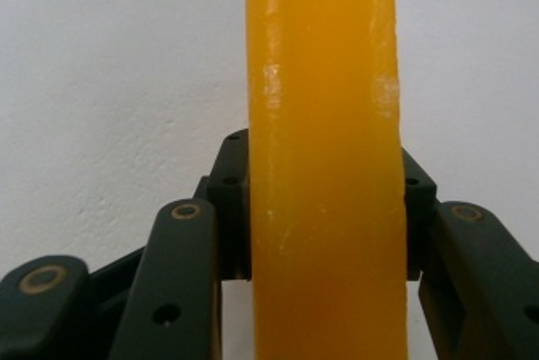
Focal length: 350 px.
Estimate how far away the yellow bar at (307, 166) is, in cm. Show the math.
Physical span ≈ 3.3 cm
Opposite edges: (251, 168), (402, 165)
Apparent span = √((402 − 251)² + (168 − 165)²) = 151 px
Depth = focal length × physical span / apparent span = 350 × 3.3 / 151 = 7.6 cm
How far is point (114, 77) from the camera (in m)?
0.144
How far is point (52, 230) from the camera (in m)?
0.138
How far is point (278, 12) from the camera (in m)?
0.076
